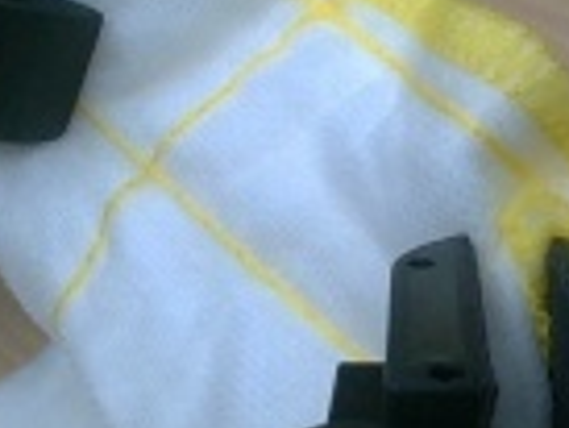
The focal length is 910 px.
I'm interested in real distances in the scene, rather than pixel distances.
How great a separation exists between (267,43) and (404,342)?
0.055 meters

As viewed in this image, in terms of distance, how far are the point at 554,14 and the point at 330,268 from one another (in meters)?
0.198

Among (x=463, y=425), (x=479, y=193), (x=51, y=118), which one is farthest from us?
(x=51, y=118)

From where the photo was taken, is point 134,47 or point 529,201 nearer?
point 529,201

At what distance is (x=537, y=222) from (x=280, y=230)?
0.029 metres

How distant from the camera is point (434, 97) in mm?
100

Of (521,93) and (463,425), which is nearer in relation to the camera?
(463,425)

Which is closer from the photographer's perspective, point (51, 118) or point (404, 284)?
point (404, 284)

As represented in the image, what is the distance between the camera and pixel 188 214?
11.2cm

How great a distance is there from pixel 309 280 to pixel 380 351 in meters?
0.012

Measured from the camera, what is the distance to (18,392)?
0.613 ft

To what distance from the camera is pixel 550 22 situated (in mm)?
267

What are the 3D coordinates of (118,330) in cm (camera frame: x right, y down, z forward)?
(-1.9, 1.4, 10.8)

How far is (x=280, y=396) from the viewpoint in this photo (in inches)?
3.80

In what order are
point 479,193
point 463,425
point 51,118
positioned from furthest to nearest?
point 51,118
point 479,193
point 463,425

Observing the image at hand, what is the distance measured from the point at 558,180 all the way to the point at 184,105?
0.162 feet

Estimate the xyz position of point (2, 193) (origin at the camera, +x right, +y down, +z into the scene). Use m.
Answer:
(-0.036, -0.002, 0.126)

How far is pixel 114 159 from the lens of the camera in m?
0.120

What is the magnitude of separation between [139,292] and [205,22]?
3.7 cm

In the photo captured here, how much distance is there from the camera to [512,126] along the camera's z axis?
0.097 metres

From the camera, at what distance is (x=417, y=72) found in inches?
4.04

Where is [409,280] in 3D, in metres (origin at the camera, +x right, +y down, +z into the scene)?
(0.013, 0.007, 0.088)

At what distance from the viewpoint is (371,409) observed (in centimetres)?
7.8
